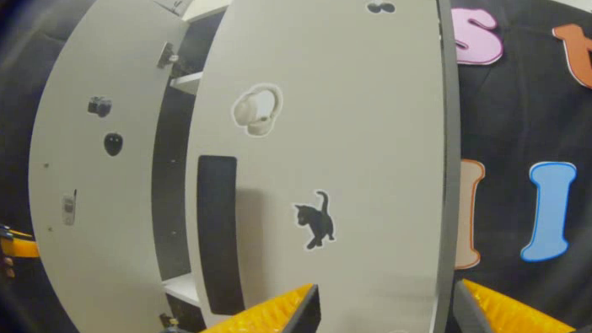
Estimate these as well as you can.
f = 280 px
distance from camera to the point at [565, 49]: 42 cm
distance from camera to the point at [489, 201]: 52 cm
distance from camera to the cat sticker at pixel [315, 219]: 26 cm
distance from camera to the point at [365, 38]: 26 cm
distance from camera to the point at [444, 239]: 25 cm
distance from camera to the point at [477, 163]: 53 cm
